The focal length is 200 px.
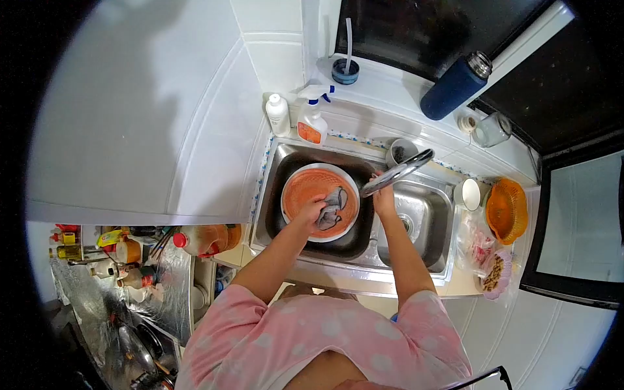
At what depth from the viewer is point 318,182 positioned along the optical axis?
2.515 ft

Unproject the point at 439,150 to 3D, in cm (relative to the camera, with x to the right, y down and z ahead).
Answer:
(46.8, -17.1, 62.3)

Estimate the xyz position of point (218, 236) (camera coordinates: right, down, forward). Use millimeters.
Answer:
(-259, 110, 501)

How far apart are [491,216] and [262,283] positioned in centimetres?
90.9

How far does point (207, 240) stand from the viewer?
47.1 cm

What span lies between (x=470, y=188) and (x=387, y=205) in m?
0.438

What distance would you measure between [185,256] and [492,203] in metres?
1.314

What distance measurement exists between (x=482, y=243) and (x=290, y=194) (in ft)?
2.711

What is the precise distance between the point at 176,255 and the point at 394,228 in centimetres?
80.4

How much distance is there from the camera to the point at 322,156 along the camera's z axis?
746 mm

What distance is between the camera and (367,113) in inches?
21.07

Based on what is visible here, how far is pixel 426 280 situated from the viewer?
37.1cm

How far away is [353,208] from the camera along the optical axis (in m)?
0.762

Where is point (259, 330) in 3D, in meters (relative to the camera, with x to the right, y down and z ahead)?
(-0.087, 0.206, 0.249)

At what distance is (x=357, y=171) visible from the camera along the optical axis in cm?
76.7

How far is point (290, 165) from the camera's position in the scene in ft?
2.463

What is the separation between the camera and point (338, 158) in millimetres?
752

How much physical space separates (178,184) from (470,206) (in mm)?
923
